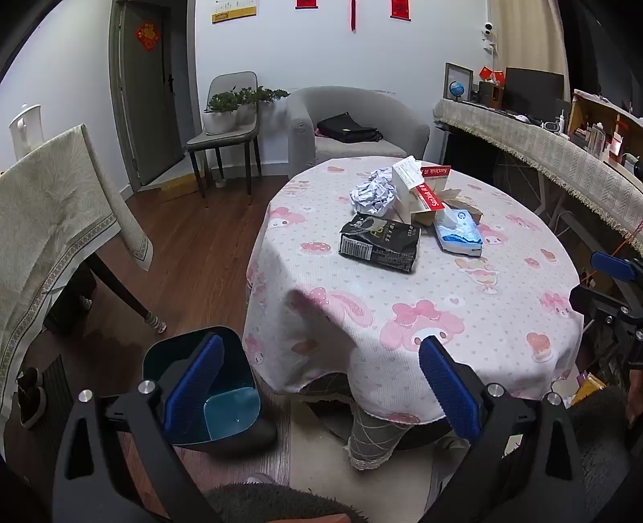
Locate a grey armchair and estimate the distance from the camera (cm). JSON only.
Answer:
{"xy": [386, 108], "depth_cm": 119.5}

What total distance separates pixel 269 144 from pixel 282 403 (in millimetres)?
1627

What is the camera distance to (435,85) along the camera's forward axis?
125.9 cm

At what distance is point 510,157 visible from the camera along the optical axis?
3.920 feet

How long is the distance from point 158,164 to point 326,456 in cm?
272.4

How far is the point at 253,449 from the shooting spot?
485 mm

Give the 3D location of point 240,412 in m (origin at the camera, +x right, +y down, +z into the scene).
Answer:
(-0.212, 0.390, 0.558)

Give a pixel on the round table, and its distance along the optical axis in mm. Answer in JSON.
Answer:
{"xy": [422, 290], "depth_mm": 204}

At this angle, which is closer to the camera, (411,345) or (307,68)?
(411,345)

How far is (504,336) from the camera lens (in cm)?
16.1

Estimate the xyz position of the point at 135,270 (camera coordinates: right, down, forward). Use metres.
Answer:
(-0.919, 0.015, 0.981)

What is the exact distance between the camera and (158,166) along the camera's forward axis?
78.42 inches

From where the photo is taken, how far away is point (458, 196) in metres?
0.360

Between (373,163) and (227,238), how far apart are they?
89.7cm

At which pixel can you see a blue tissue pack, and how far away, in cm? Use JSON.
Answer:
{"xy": [457, 233], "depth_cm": 24.4}

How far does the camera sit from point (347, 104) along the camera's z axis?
4.338ft

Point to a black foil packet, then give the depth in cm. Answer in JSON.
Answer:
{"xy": [379, 242], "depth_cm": 21.6}

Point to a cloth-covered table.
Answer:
(49, 209)

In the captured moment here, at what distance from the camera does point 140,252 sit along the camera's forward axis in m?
0.523

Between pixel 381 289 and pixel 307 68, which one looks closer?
pixel 381 289

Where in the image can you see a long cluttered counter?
[543, 148]

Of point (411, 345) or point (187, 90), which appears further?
point (187, 90)

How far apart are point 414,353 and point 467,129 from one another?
1.516 metres
